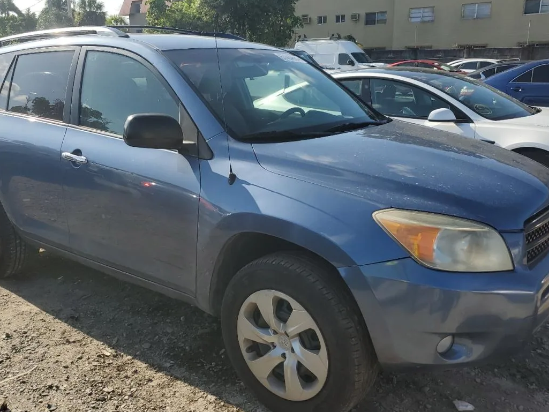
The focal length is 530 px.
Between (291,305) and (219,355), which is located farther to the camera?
(219,355)

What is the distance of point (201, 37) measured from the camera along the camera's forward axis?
344 cm

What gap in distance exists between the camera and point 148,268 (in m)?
2.87

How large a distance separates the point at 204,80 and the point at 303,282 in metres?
1.31

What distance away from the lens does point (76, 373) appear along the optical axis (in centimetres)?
286

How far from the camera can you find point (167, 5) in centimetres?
4537

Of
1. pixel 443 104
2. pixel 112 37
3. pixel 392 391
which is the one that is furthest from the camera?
pixel 443 104

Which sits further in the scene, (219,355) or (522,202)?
(219,355)

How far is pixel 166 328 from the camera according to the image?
3.35 m

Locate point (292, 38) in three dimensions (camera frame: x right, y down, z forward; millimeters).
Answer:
(1369, -13127, 41170)

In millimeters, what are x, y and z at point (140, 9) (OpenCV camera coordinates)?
(-16282, -23883, 63200)

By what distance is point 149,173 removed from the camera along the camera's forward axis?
2741 millimetres

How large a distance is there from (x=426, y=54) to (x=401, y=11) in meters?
11.1

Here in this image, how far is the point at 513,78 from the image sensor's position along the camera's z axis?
29.6 feet

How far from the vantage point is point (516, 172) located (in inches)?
104

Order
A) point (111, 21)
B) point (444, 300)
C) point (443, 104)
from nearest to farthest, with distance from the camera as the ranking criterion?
point (444, 300) → point (443, 104) → point (111, 21)

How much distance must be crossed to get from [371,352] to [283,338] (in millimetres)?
395

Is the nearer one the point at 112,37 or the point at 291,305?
the point at 291,305

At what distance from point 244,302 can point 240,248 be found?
10.3 inches

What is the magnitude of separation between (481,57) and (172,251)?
86.5ft

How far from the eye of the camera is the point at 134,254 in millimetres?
2908

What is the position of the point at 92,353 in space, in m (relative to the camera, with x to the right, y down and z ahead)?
(-1.08, 0.87, 3.06)

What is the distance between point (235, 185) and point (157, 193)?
0.49 meters
